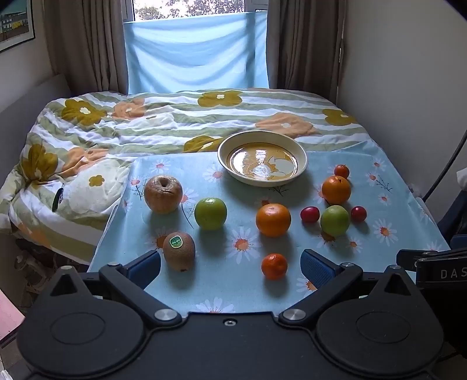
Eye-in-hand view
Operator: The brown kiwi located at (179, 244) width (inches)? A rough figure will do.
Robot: Best guess: 2 inches.
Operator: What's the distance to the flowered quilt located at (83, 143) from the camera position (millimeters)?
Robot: Maybe 937 millimeters.
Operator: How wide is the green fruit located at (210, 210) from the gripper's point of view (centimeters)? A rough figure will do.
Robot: roughly 5 centimeters
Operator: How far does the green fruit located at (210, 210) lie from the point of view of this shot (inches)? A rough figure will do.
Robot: Roughly 14 inches.
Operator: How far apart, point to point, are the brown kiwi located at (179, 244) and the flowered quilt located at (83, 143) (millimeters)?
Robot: Somewhere around 1015 millimeters.
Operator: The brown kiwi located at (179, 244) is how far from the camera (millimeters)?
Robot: Roughly 313 millimeters.
